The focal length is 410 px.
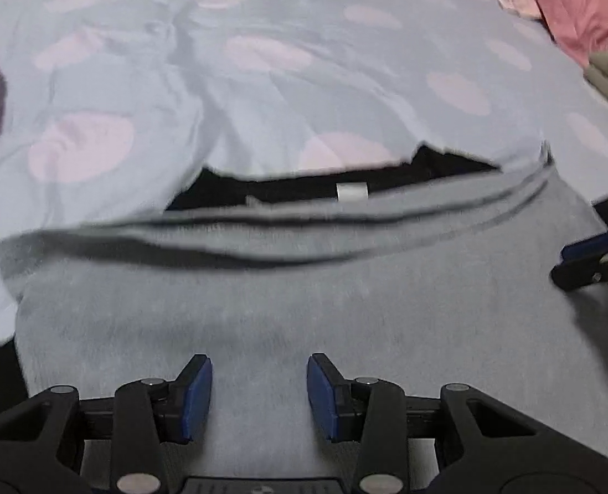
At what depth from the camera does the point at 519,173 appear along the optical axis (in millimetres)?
275

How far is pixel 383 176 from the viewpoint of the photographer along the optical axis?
0.852 feet

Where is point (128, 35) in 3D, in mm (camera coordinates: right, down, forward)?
(-159, -203, 330)

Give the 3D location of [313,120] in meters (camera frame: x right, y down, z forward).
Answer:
(0.008, -0.090, 0.288)

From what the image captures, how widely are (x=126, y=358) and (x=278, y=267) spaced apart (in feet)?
0.253

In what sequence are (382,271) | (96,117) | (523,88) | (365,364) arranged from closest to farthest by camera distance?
(365,364)
(382,271)
(96,117)
(523,88)

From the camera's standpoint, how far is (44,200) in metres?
0.204

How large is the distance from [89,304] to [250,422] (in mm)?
81

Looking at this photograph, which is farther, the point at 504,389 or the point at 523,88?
the point at 523,88

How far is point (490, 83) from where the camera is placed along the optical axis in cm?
39.4

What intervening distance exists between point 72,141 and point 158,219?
0.114m

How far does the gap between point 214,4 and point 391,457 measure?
459mm

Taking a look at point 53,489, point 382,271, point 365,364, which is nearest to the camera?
point 53,489

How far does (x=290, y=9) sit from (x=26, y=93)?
0.953 ft

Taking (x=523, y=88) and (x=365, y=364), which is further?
(x=523, y=88)

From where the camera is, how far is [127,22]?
34.7 centimetres

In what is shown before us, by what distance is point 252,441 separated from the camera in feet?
0.460

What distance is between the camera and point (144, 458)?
6.3 centimetres

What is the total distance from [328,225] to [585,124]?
41.5cm

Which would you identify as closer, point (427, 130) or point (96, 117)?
point (96, 117)

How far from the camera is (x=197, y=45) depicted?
1.082ft

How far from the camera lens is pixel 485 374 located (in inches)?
6.90

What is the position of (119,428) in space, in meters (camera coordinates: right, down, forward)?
(-0.037, 0.037, 0.072)
